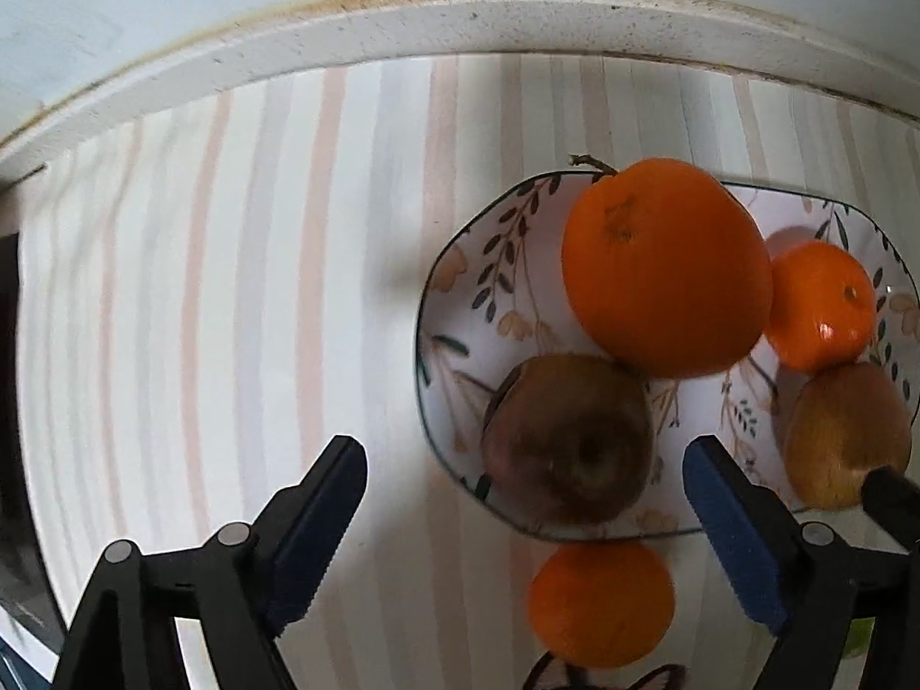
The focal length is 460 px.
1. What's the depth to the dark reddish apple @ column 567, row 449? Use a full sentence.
The estimated depth of the dark reddish apple @ column 567, row 449 from the camera is 13.8cm.
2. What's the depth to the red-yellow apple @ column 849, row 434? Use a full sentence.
The estimated depth of the red-yellow apple @ column 849, row 434 from the camera is 14.0cm.
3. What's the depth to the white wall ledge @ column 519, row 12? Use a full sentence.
The estimated depth of the white wall ledge @ column 519, row 12 from the camera is 19.2cm.
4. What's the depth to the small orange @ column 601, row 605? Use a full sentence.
The estimated depth of the small orange @ column 601, row 605 from the camera is 14.8cm.
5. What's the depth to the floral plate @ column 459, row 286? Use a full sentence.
The estimated depth of the floral plate @ column 459, row 286 from the camera is 18.6cm.
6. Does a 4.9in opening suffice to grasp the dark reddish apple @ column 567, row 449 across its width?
Yep.
